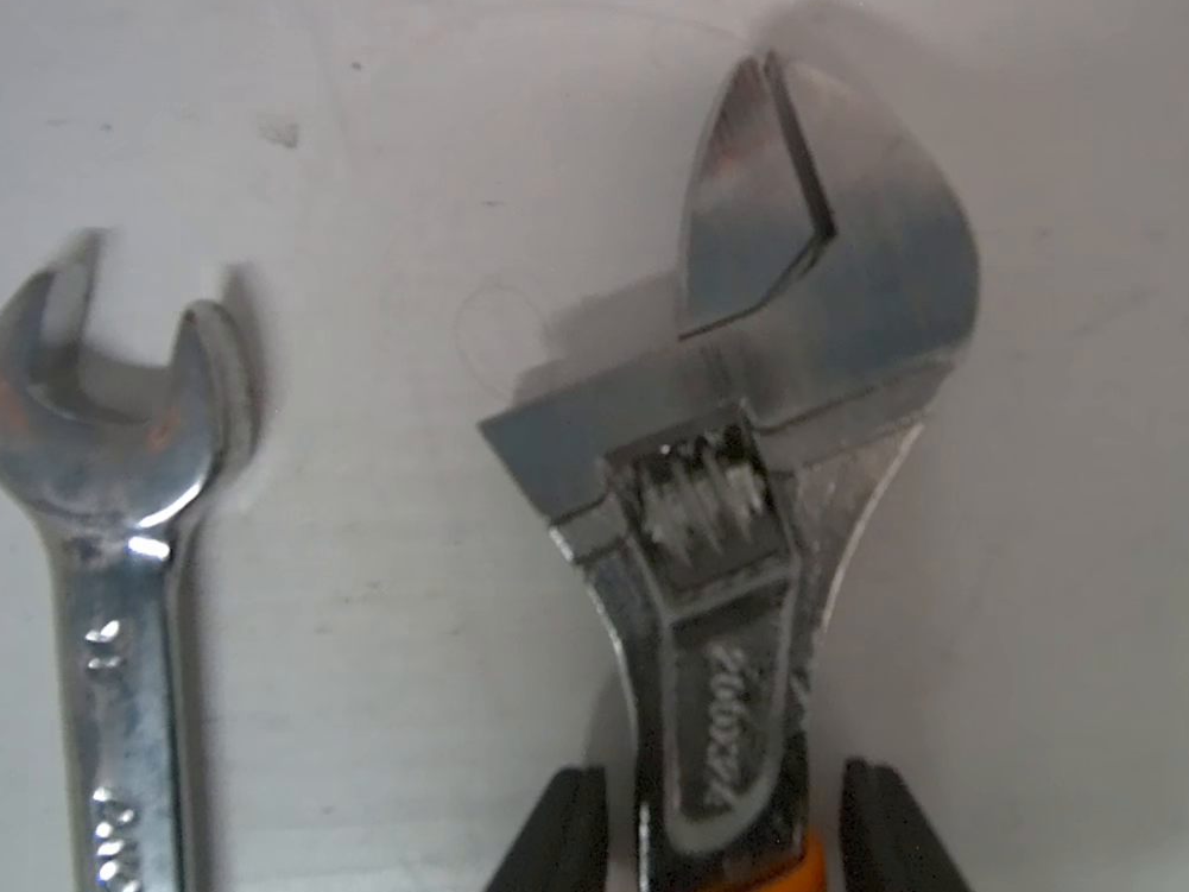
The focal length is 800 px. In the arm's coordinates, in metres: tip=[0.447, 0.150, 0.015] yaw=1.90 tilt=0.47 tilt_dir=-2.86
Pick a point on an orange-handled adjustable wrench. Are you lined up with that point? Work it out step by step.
Orange-handled adjustable wrench: pixel (758, 410)
Going straight down, the gripper lands at: (713, 810)
Error right in the image ≈ 0.004 m
Error up in the image ≈ 0.045 m
Image right, in the arm's axes = (cos(yaw), sin(yaw)) = (cos(1.90), sin(1.90)) = (-0.323, 0.946)
Image up, in the arm's axes = (-sin(yaw), cos(yaw)) = (-0.946, -0.323)
Move = error right · image right + error up · image up = 0.004 · (-0.323, 0.946) + 0.045 · (-0.946, -0.323) = (-0.044, -0.011) m
Target = tip + move = (0.447, 0.150) + (-0.044, -0.011) = (0.403, 0.139) m
Length of the move = √((-0.044)² + (-0.011)²) = 0.045 m
Lined up (within 0.02 m)? 0.045 ≥ 0.02, so no
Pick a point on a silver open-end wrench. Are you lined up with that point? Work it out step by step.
Silver open-end wrench: pixel (116, 633)
Going straight down, the gripper lands at: (713, 810)
Error right in the image ≈ -0.068 m
Error up in the image ≈ 0.020 m
Image right, in the arm's axes = (cos(yaw), sin(yaw)) = (cos(1.90), sin(1.90)) = (-0.323, 0.946)
Image up, in the arm's axes = (-sin(yaw), cos(yaw)) = (-0.946, -0.323)
Move = error right · image right + error up · image up = -0.068 · (-0.323, 0.946) + 0.020 · (-0.946, -0.323) = (0.003, -0.071) m
Target = tip + move = (0.447, 0.150) + (0.003, -0.071) = (0.450, 0.079) m
Length of the move = √(0.003² + (-0.071)²) = 0.071 m
Lined up (within 0.02 m)? 0.071 ≥ 0.02, so no
